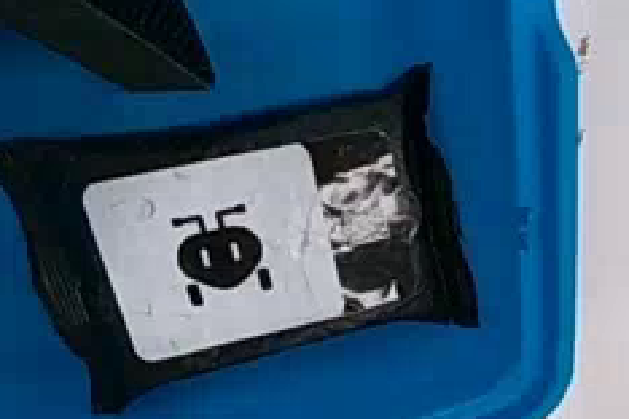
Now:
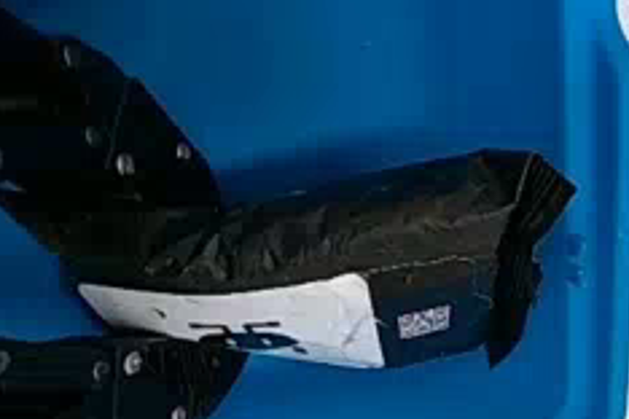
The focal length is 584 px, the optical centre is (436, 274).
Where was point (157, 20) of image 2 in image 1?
hidden
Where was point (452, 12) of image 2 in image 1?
[418, 10]
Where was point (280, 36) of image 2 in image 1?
[263, 30]
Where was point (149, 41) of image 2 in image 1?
hidden
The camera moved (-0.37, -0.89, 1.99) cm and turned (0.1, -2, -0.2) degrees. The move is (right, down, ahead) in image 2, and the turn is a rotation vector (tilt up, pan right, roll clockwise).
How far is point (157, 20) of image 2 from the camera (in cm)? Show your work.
Match in image 1: hidden, so can't triangulate
Estimated depth ~ 15.5 cm
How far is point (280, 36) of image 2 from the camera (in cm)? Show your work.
Match in image 1: (263, 30)
Lens distortion: small
Corrected for the turn = (263, 30) rotated by (-0.1, 2, 0.2) degrees = (286, 33)
Parallax in x = 286 - 280 = 6 px, too small to triangulate
Estimated depth ~ 16.6 cm
